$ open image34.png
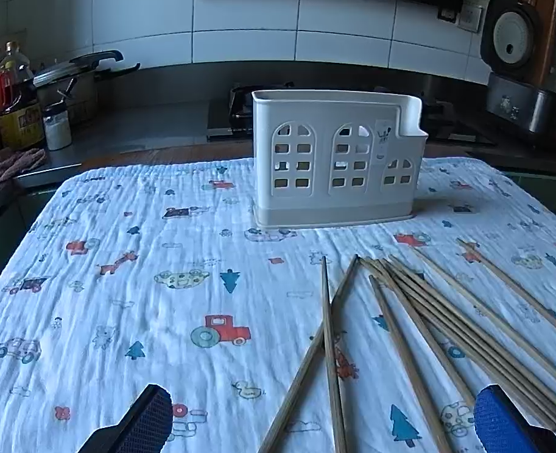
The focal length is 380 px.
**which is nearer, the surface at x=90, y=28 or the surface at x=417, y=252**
surface at x=417, y=252

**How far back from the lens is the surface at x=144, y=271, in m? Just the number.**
0.348

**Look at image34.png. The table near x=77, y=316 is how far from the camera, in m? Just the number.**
0.292

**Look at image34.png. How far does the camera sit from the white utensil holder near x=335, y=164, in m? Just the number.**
0.396

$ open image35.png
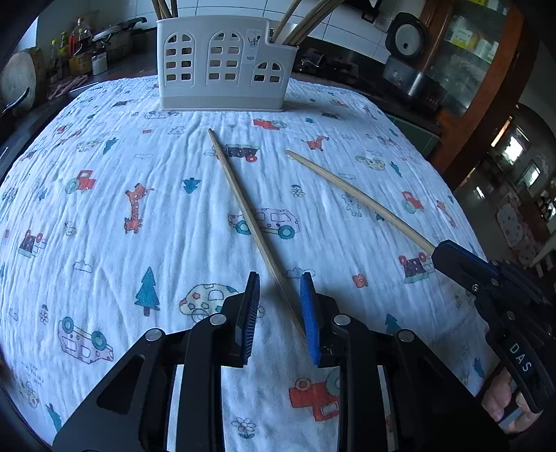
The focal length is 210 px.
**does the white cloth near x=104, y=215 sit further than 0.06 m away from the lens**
yes

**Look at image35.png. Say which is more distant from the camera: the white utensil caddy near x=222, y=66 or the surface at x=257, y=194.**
white utensil caddy near x=222, y=66

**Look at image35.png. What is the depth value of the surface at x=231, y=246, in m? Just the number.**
0.148

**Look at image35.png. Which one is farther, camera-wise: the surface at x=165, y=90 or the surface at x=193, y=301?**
surface at x=165, y=90

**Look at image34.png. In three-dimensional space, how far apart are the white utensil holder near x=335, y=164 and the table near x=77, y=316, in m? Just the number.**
0.297

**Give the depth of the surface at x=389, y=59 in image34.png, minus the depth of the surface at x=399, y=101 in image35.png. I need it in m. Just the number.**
0.452

